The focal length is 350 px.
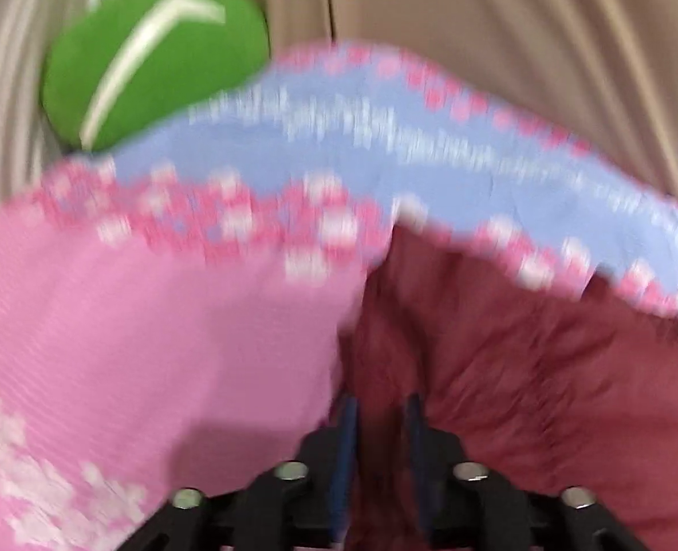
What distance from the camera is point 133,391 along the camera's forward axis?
0.173m

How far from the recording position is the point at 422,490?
71mm

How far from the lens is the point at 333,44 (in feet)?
1.490

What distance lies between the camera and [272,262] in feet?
0.874

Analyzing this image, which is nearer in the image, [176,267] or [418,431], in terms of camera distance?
[418,431]

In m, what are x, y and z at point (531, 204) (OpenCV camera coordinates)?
(0.222, -0.089, 0.364)

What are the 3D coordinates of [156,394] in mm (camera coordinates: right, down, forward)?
(-107, 65, 175)

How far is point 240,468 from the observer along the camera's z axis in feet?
0.494

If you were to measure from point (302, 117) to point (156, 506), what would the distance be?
419 mm

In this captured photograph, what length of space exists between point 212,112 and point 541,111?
48.6 cm

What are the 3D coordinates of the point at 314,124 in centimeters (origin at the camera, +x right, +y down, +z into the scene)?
(-3.4, -18.7, 40.7)

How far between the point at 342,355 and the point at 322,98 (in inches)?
13.82

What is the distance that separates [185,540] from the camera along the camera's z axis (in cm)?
5.1

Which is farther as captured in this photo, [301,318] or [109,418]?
[301,318]

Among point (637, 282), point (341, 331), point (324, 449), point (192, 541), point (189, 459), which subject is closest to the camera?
point (192, 541)

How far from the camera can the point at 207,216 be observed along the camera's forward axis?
0.306 m

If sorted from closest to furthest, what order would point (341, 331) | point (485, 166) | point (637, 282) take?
point (341, 331) < point (637, 282) < point (485, 166)

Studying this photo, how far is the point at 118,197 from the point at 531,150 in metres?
0.543

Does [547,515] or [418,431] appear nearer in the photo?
[547,515]

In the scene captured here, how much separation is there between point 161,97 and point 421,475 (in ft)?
1.688

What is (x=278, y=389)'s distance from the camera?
18.8 cm

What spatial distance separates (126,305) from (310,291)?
0.138 meters

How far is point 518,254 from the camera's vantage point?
314 millimetres
